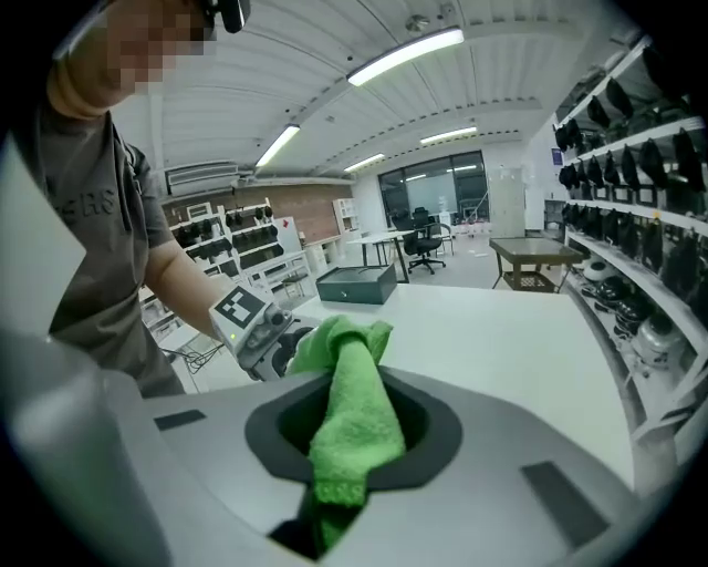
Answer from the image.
Input: What is the distance between the camera and the spot at pixel column 237, row 239?
Output: 2.76 m
Input: what depth is the spot at pixel column 314, row 184 at
Output: 4.75 m
Input: Determine the distance from the spot at pixel column 312, row 291 to the spot at pixel column 237, row 239.
Output: 1.82 m
Input: Using depth, how far is the spot at pixel column 253, row 189 from the spot at pixel column 314, row 184?
Output: 2.03 m
Input: Which object has the greater depth, the spot at pixel column 455, row 153 or the spot at pixel column 392, row 310?
Output: The spot at pixel column 455, row 153
Input: Depth reading at the spot at pixel column 287, row 165?
Output: 3.58 m
Input: Next, the distance between the spot at pixel column 392, row 310 and the spot at pixel column 455, row 153.
Output: 5.63 m
